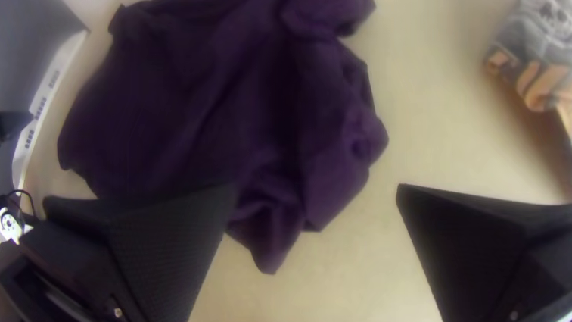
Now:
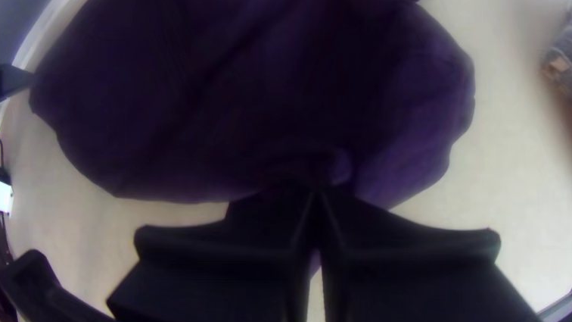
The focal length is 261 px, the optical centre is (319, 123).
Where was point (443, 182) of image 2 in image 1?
[390, 183]
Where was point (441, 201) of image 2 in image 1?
[390, 199]
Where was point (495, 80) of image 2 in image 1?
[436, 88]
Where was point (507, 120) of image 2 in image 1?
[449, 121]
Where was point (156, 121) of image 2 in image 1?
[171, 168]
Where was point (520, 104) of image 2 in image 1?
[462, 104]
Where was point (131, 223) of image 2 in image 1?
hidden
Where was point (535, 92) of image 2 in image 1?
[479, 89]
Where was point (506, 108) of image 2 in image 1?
[448, 111]
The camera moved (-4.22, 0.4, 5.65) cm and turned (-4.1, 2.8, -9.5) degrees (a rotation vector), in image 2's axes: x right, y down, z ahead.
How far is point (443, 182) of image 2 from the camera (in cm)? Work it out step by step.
Match in image 1: (390, 183)
Lens distortion: too large to triangulate
Depth ≈ 16.0 cm
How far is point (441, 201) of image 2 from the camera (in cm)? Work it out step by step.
Match in image 1: (390, 199)
Lens distortion: too large to triangulate
Depth ≈ 15.5 cm
